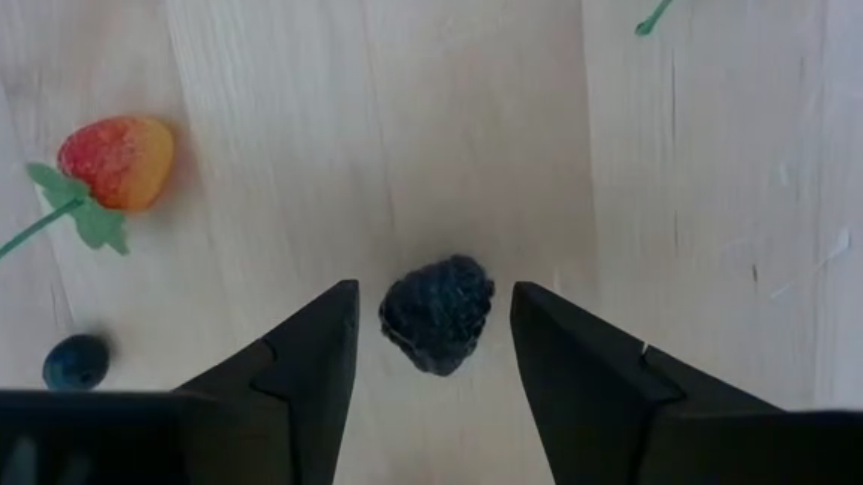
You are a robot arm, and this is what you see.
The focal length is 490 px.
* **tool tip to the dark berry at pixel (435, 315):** 4mm
